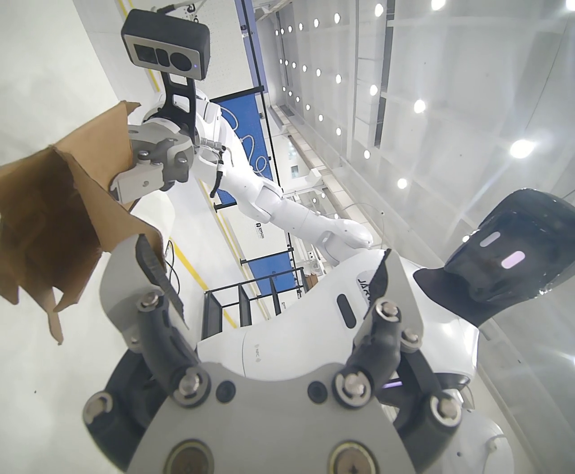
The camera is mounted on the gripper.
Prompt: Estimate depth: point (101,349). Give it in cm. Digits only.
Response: 31.3

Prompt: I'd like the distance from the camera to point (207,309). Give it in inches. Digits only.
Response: 86.1

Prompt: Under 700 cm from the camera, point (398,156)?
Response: Yes

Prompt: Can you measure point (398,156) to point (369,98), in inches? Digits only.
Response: 54.3

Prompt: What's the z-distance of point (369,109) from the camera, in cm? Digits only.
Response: 440.7

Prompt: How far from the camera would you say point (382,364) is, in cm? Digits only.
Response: 6.5

